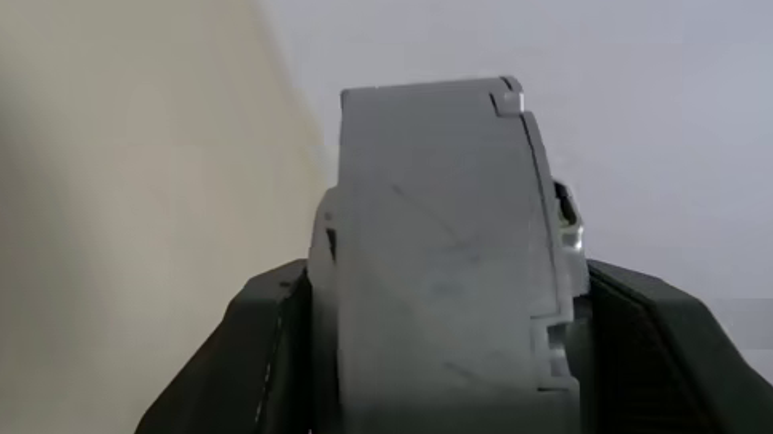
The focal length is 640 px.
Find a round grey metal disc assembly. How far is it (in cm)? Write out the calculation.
Pixel: (447, 270)
Edge pixels: (313, 348), (586, 338)
Size in the image = √((586 − 313)² + (348 − 338)²) = 273 px
Actual size ≈ 3.5 cm
Depth = focal length × actual size ÷ size in the image = 640 × 3.5 ÷ 273 = 8.2 cm
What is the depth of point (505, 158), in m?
0.09
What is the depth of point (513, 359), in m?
0.07
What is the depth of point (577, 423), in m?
0.07
